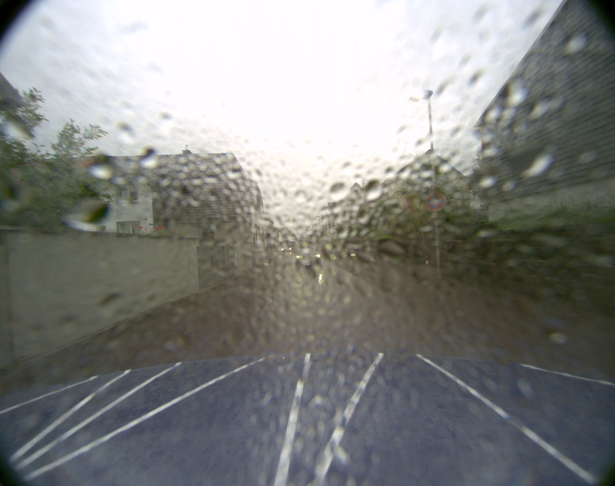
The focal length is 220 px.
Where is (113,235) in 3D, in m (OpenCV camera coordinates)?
(-11.22, -0.58, 12.41)

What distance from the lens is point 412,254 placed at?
41.5ft

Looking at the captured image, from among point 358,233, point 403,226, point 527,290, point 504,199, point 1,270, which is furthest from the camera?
point 358,233

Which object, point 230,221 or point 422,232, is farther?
point 230,221

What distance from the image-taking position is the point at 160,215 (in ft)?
43.6

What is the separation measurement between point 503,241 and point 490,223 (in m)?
1.18

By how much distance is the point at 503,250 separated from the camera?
5.11m

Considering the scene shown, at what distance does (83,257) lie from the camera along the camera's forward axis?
3.66m

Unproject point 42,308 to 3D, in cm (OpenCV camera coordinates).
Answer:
(-378, 90, 307)

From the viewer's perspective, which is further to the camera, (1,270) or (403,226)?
(403,226)

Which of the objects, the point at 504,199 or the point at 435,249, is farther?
the point at 435,249

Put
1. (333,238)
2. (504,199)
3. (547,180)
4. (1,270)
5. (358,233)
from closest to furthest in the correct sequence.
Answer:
1. (1,270)
2. (547,180)
3. (504,199)
4. (358,233)
5. (333,238)

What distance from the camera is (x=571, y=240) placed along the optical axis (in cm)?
379

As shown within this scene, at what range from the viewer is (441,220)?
40.8 feet

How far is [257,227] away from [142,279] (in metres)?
12.0

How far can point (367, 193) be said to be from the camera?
37.9 meters

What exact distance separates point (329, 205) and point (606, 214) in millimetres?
37650

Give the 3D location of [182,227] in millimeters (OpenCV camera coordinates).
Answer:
(-8416, -1212, 14384)

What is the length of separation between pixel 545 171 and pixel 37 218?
34.0 feet

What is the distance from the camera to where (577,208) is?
473cm

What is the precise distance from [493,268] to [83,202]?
31.6 ft

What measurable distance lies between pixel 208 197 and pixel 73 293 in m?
13.0

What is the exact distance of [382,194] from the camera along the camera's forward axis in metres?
22.5
